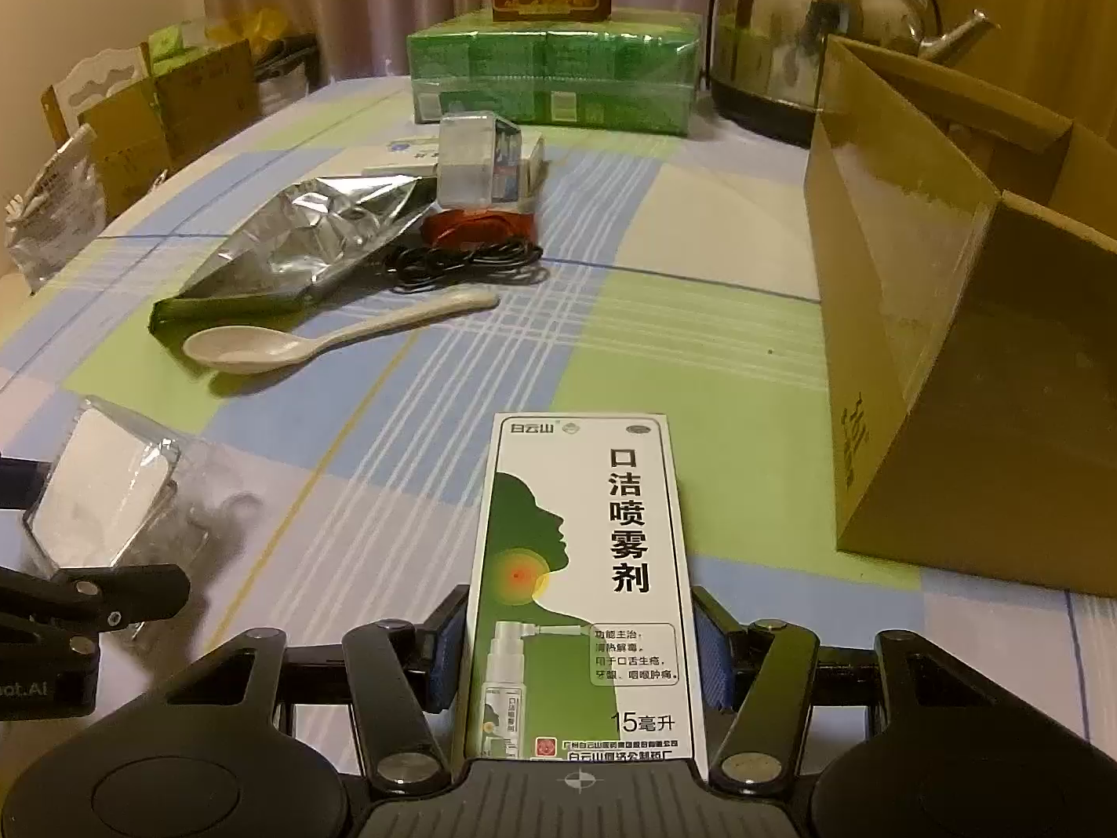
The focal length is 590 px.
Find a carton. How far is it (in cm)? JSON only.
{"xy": [997, 402], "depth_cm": 12.4}
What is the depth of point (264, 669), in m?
0.07
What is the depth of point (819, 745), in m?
0.13
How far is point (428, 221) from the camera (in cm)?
29.3
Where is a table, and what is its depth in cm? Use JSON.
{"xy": [699, 355], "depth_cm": 25.5}
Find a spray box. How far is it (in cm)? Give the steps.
Pixel: (585, 583)
Opposite edges: (470, 586), (689, 596)
Size in pixels = √((689 - 470)² + (596 - 586)²) = 219 px
Physical size ≈ 4.8 cm
Distance = focal length × physical size / size in pixels = 590 × 4.8 / 219 = 12.9 cm
